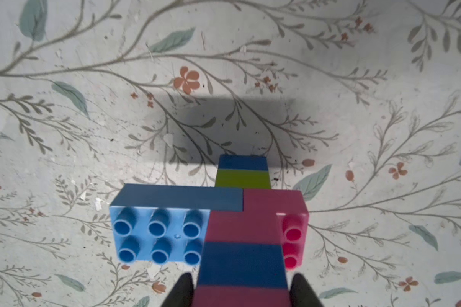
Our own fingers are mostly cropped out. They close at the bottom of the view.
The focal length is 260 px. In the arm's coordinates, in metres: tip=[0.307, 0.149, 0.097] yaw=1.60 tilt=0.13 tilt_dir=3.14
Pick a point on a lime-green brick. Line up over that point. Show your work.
Lime-green brick: pixel (229, 178)
Spot straight below the gripper: (247, 174)
Gap right in the picture ≈ -0.010 m
Gap up in the picture ≈ 0.010 m
Picture right, in the arm's axes = (cos(yaw), sin(yaw)) = (cos(1.60), sin(1.60)) = (-0.029, 1.000)
Picture up, in the arm's axes = (-sin(yaw), cos(yaw)) = (-1.000, -0.029)
Move = gap right * picture right + gap up * picture up = -0.010 * (-0.029, 1.000) + 0.010 * (-1.000, -0.029) = (-0.010, -0.010) m
Target = tip + move = (0.307, 0.149) + (-0.010, -0.010) = (0.297, 0.139) m
Distance to move = sqrt((-0.010)^2 + (-0.010)^2) = 0.014 m
Lined up before the move (within 0.02 m)? 0.014 < 0.02, so yes
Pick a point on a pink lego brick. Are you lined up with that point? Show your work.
Pink lego brick: pixel (231, 226)
Spot straight below the gripper: (247, 174)
Gap right in the picture ≈ -0.007 m
Gap up in the picture ≈ 0.010 m (as if seen from straight overhead; perspective puts the point's pixel below the landing spot)
Picture right, in the arm's axes = (cos(yaw), sin(yaw)) = (cos(1.60), sin(1.60)) = (-0.029, 1.000)
Picture up, in the arm's axes = (-sin(yaw), cos(yaw)) = (-1.000, -0.029)
Move = gap right * picture right + gap up * picture up = -0.007 * (-0.029, 1.000) + 0.010 * (-1.000, -0.029) = (-0.010, -0.007) m
Target = tip + move = (0.307, 0.149) + (-0.010, -0.007) = (0.297, 0.142) m
Distance to move = sqrt((-0.010)^2 + (-0.007)^2) = 0.012 m
Lined up (within 0.02 m)? 0.012 < 0.02, so yes
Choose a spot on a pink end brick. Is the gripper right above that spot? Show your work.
Pink end brick: pixel (277, 202)
Spot straight below the gripper: (247, 174)
Gap right in the picture ≈ 0.015 m
Gap up in the picture ≈ 0.011 m (as if seen from straight overhead; perspective puts the point's pixel below the landing spot)
Picture right, in the arm's axes = (cos(yaw), sin(yaw)) = (cos(1.60), sin(1.60)) = (-0.029, 1.000)
Picture up, in the arm's axes = (-sin(yaw), cos(yaw)) = (-1.000, -0.029)
Move = gap right * picture right + gap up * picture up = 0.015 * (-0.029, 1.000) + 0.011 * (-1.000, -0.029) = (-0.011, 0.015) m
Target = tip + move = (0.307, 0.149) + (-0.011, 0.015) = (0.296, 0.164) m
Distance to move = sqrt((-0.011)^2 + 0.015^2) = 0.019 m
Lined up (within 0.02 m)? 0.019 < 0.02, so yes
